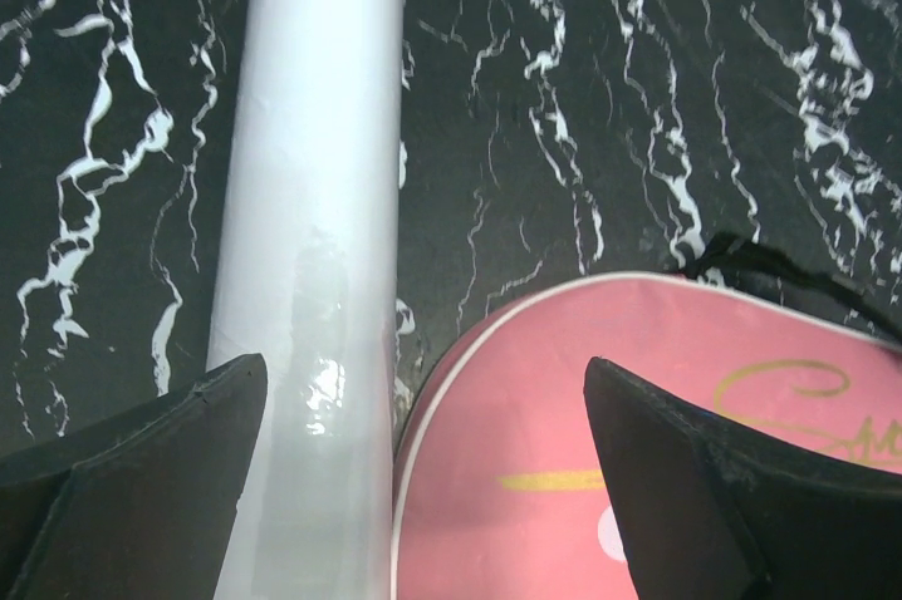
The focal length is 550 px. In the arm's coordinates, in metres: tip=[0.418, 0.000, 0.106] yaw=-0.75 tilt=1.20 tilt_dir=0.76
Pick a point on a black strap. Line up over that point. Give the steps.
Black strap: at (736, 254)
Where the gripper would land: (393, 407)
Error right in the image ~ 0.170 m
Error up in the image ~ 0.080 m
Image right, in the arm's axes = (cos(yaw), sin(yaw)) = (cos(-0.75), sin(-0.75)) = (0.732, -0.682)
Image up, in the arm's axes = (-sin(yaw), cos(yaw)) = (0.682, 0.732)
Move = error right * image right + error up * image up = 0.170 * (0.732, -0.682) + 0.080 * (0.682, 0.732) = (0.179, -0.057) m
New position = tip + move = (0.418, 0.000) + (0.179, -0.057) = (0.597, -0.057) m
Distance to move = sqrt(0.179**2 + (-0.057)**2) = 0.188 m
Lined up before moving (within 0.02 m)? 0.188 >= 0.02, so no
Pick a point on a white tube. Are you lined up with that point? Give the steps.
White tube: at (303, 308)
Where the gripper would land: (393, 407)
Error right in the image ~ -0.037 m
Error up in the image ~ 0.025 m
Image right, in the arm's axes = (cos(yaw), sin(yaw)) = (cos(-0.75), sin(-0.75)) = (0.732, -0.682)
Image up, in the arm's axes = (-sin(yaw), cos(yaw)) = (0.682, 0.732)
Move = error right * image right + error up * image up = -0.037 * (0.732, -0.682) + 0.025 * (0.682, 0.732) = (-0.010, 0.044) m
New position = tip + move = (0.418, 0.000) + (-0.010, 0.044) = (0.408, 0.044) m
Distance to move = sqrt((-0.010)**2 + 0.044**2) = 0.045 m
Lined up (within 0.02 m)? 0.045 >= 0.02, so no
